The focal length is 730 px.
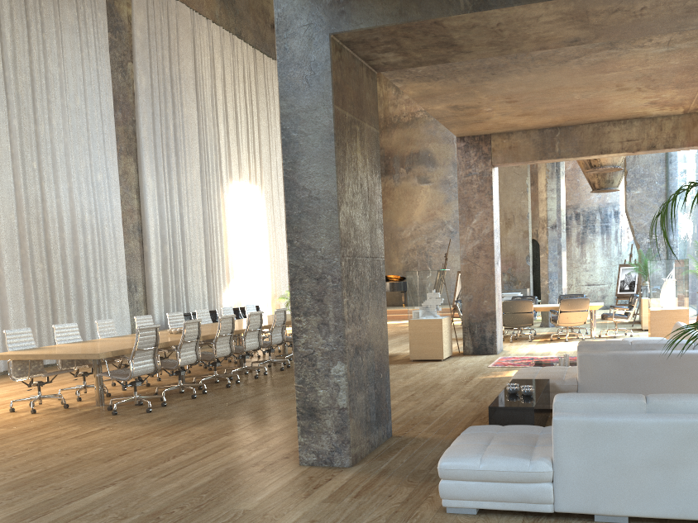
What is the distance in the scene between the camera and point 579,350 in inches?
287

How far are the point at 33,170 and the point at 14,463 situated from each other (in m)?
9.27

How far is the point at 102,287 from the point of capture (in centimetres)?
1581

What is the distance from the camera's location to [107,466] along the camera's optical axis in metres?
5.97

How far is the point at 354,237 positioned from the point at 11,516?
3.15m

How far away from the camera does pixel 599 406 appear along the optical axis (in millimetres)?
4107

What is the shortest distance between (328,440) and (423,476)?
0.84 m

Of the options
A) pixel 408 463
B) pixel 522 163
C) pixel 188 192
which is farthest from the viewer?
pixel 188 192

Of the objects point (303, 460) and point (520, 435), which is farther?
point (303, 460)

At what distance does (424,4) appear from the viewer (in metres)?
5.35

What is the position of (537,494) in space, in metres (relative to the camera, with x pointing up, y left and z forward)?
(-1.36, -1.11, 4.10)

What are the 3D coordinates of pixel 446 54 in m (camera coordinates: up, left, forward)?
(1.68, -0.80, 6.19)

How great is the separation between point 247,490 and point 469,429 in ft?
5.37

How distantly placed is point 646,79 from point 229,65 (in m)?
14.7

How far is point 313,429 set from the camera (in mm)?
5629

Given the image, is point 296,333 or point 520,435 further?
point 296,333

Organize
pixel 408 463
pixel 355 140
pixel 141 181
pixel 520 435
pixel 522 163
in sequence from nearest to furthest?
pixel 520 435
pixel 408 463
pixel 355 140
pixel 522 163
pixel 141 181

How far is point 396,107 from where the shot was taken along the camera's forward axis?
2754cm

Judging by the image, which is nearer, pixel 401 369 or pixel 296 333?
pixel 296 333

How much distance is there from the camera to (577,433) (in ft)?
13.2

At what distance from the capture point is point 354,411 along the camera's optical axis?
5643 mm

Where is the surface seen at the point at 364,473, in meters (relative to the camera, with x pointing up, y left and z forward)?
(-1.59, -0.11, 5.31)

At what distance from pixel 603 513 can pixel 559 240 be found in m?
16.9
